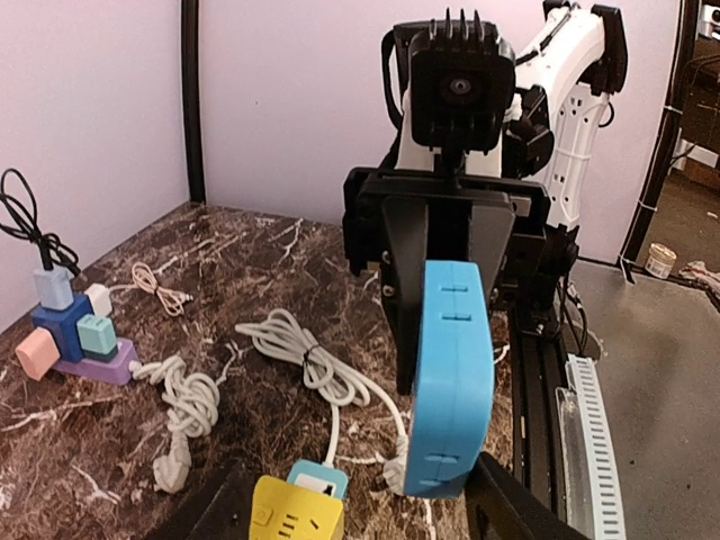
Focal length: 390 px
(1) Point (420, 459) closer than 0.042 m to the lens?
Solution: No.
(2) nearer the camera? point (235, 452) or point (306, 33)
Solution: Point (235, 452).
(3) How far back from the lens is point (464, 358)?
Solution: ~0.081 m.
